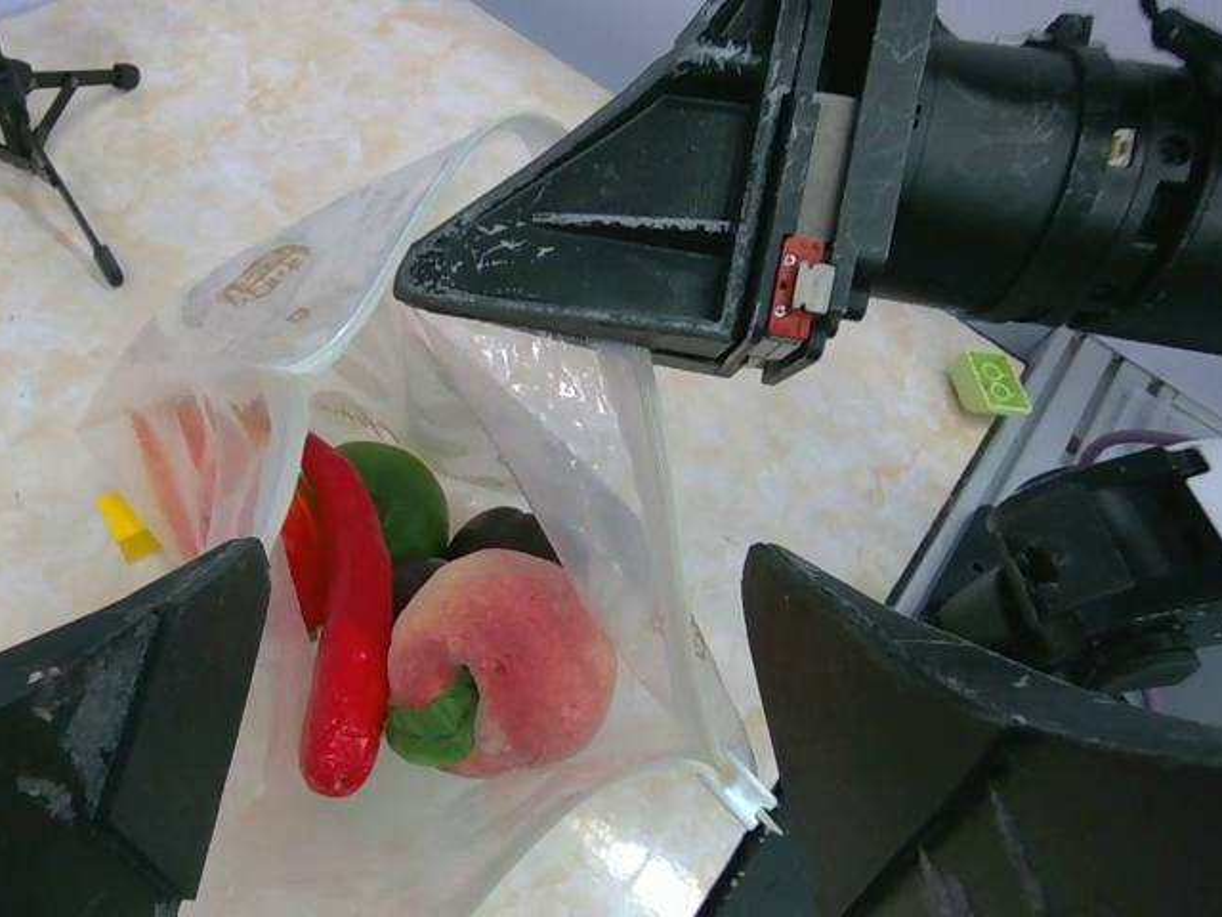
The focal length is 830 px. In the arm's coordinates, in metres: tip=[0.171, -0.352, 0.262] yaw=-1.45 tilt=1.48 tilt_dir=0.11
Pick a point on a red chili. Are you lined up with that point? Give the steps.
Red chili: pixel (346, 705)
Spot straight below the gripper: (398, 835)
Gap right in the image ≈ -0.027 m
Gap up in the image ≈ 0.012 m
Image right, in the arm's axes = (cos(yaw), sin(yaw)) = (cos(-1.45), sin(-1.45)) = (0.121, -0.993)
Image up, in the arm's axes = (-sin(yaw), cos(yaw)) = (0.993, 0.121)
Move = gap right · image right + gap up · image up = -0.027 · (0.121, -0.993) + 0.012 · (0.993, 0.121) = (0.009, 0.028) m
New position = tip + move = (0.171, -0.352) + (0.009, 0.028) = (0.180, -0.324) m
Length of the move = √(0.009² + 0.028²) = 0.029 m
Lined up (within 0.02 m)? 0.029 ≥ 0.02, so no
